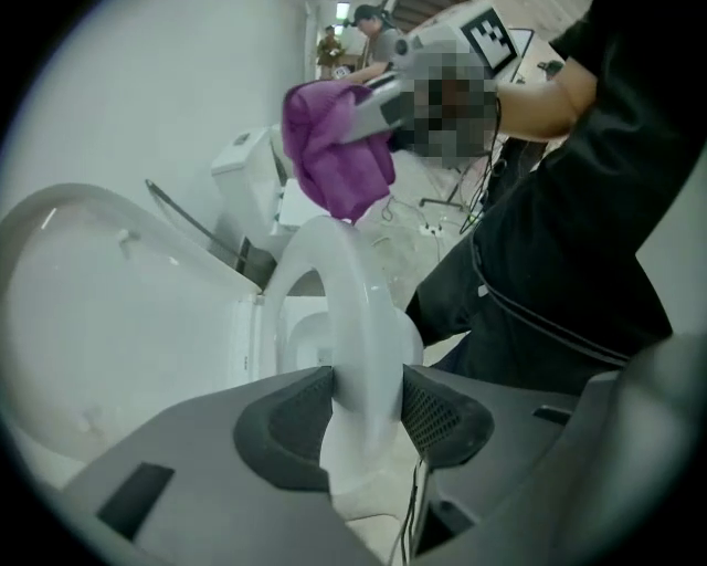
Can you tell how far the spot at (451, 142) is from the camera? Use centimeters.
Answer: 12.3 cm
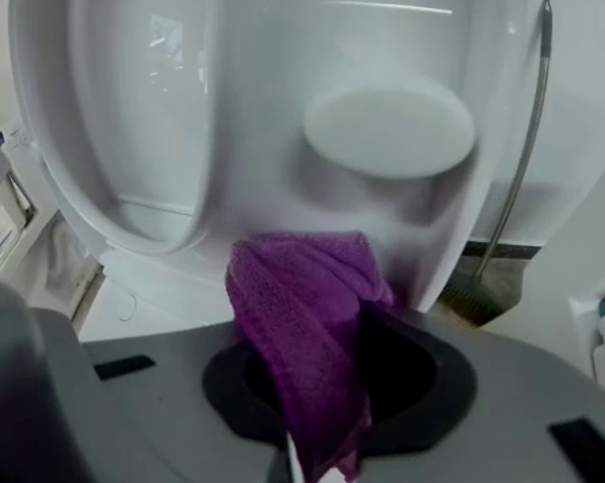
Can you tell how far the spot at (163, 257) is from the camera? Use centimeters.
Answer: 22.5 cm
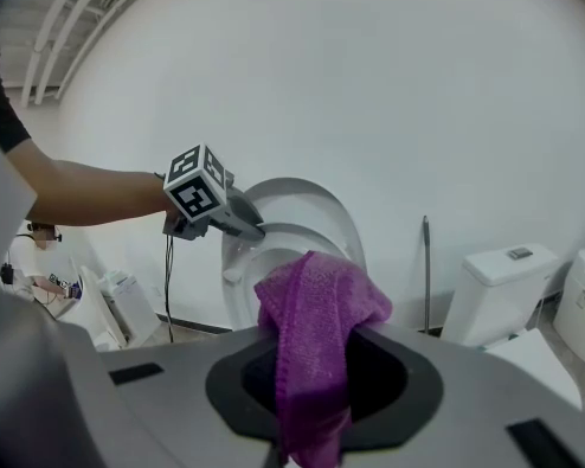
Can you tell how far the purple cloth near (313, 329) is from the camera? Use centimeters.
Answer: 7.5 cm
